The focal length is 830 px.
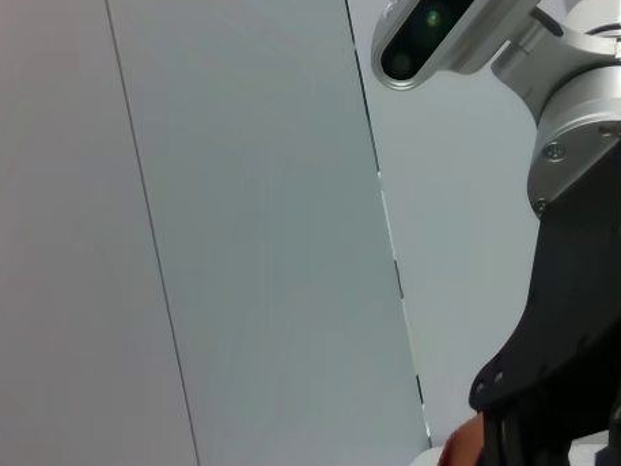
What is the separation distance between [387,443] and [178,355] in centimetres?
36.8

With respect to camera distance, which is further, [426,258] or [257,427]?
[426,258]

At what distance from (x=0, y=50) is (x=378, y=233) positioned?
53.1 cm

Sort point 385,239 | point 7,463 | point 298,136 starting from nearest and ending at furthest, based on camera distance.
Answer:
1. point 7,463
2. point 298,136
3. point 385,239

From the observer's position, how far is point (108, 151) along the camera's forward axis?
1.845ft

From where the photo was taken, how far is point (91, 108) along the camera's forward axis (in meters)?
0.553

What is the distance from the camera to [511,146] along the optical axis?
2.919ft

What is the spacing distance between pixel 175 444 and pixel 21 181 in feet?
0.727

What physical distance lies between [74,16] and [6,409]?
0.257m

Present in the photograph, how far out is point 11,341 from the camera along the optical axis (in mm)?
475

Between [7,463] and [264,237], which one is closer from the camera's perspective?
[7,463]

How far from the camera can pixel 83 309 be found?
1.729 ft

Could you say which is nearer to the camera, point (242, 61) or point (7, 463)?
point (7, 463)

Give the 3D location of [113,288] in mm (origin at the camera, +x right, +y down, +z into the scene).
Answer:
(-132, 37, 553)

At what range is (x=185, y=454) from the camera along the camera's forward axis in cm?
60.0

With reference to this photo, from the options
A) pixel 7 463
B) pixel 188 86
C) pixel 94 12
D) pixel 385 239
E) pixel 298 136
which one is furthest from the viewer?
pixel 385 239

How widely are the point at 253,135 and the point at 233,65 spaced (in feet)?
0.206

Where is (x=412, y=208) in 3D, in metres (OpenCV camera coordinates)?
(0.117, -0.028, 0.952)

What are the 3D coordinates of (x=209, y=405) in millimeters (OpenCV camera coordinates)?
(-77, 132, 633)

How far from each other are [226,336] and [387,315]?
31.4 cm

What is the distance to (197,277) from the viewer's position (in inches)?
25.08

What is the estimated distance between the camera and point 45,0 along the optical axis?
1.729ft

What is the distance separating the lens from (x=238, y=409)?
66.5cm
